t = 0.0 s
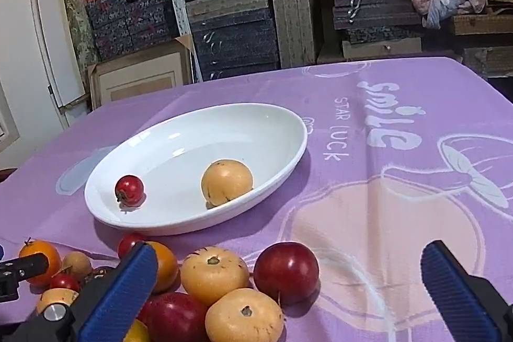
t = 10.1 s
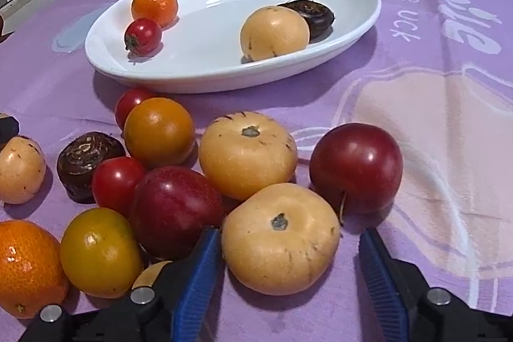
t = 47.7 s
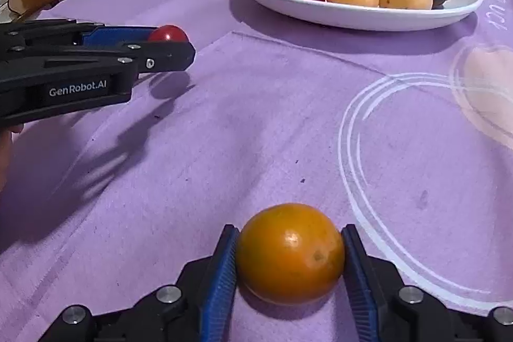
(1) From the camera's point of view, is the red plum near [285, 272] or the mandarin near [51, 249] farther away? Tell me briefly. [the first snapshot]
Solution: The mandarin, I'd say.
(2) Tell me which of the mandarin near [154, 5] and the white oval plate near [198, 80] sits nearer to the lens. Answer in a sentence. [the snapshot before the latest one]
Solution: The white oval plate is in front.
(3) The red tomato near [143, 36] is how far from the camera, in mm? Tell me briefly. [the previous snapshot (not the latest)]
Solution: About 223 mm.
